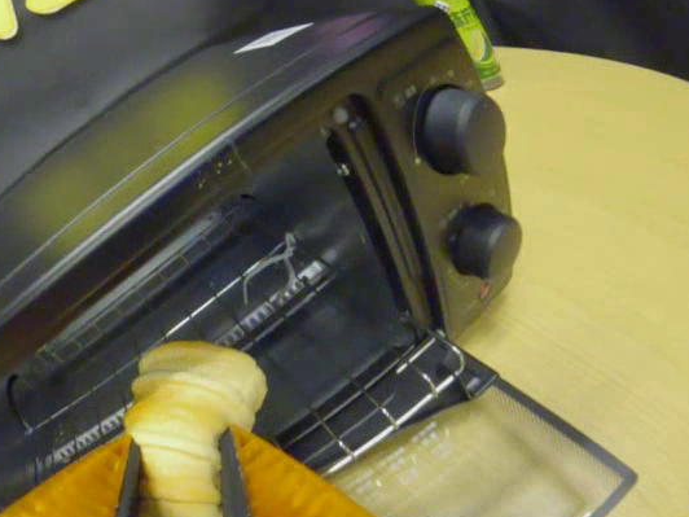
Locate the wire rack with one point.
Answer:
(377, 397)

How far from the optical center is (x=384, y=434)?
17.6 centimetres

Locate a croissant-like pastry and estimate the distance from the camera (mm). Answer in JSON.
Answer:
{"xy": [189, 410], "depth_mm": 124}

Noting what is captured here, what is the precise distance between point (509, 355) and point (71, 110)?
52.3 centimetres

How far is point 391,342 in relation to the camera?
20.8 centimetres

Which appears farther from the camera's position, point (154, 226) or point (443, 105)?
point (443, 105)

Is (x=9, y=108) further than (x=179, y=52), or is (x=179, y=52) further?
(x=179, y=52)

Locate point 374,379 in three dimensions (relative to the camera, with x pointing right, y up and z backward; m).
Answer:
(0.018, -0.066, -0.198)

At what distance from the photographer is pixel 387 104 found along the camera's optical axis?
0.12m

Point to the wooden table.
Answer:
(649, 228)

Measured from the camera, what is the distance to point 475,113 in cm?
12.8

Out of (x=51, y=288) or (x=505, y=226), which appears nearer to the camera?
(x=51, y=288)

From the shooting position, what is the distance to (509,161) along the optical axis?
13.27 inches

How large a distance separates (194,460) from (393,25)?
0.17m

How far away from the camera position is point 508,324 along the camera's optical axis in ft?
0.74

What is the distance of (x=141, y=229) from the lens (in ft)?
0.29

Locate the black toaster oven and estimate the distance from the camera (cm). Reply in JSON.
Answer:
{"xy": [170, 189], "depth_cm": 9.1}

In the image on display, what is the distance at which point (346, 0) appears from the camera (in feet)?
1.98

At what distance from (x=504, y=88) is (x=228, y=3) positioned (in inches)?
15.71

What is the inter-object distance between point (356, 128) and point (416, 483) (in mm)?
173

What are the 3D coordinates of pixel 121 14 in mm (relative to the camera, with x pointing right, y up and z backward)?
(-248, 377, -399)
